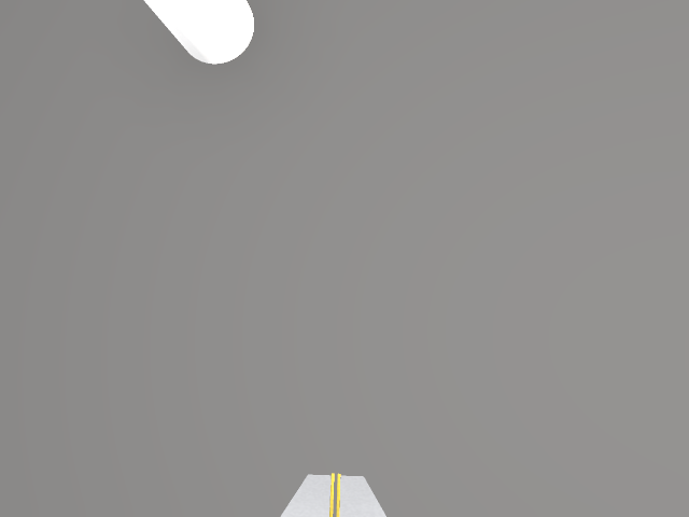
Relative to my fingers, point x=586, y=197 is on my right.
In the photo, point x=55, y=190 is found to the left of the gripper.
To bring the tool in line with point x=564, y=404, nudge it right.
According to the wrist camera, point x=55, y=190 sits relative to the claw's center line at 0.041 m up.
To point right at point x=586, y=197, the image-frame shift for the gripper is up.
Only counting the approach direction, point x=55, y=190 is forward of the fingertip plane by 0.111 m.
